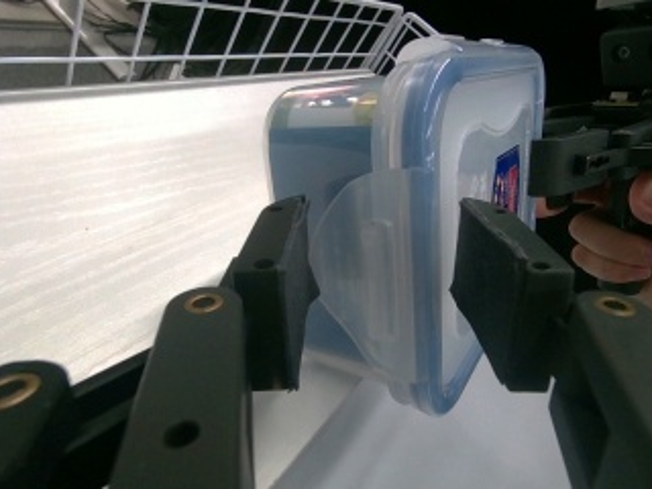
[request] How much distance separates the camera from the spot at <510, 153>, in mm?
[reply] The depth is 170 mm.
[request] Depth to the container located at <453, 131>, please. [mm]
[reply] 121 mm from the camera.
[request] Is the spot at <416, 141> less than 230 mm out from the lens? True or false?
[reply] True.
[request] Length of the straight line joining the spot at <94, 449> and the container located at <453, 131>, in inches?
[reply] I'd say 4.2 in.
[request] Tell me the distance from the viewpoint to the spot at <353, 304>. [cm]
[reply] Roughly 14.5 cm.
